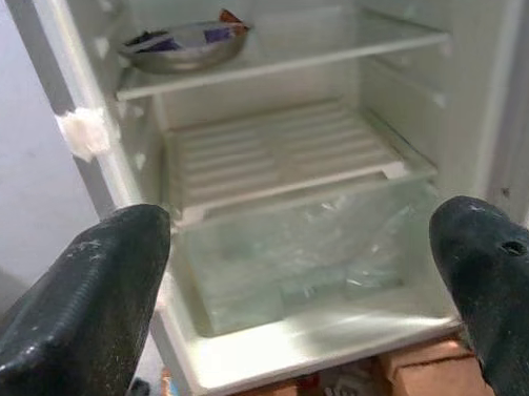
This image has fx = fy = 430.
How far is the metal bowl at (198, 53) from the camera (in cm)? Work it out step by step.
Actual span ≈ 12.4 cm
Endpoints: (130, 62), (240, 49)
Span in the image = √((240 - 130)² + (62 - 49)²) = 111 px
Depth = focal length · actual span / span in the image = 430 · 12.4 / 111 = 48.0 cm
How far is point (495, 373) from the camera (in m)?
0.078
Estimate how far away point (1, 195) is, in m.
0.791
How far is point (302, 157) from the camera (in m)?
0.621
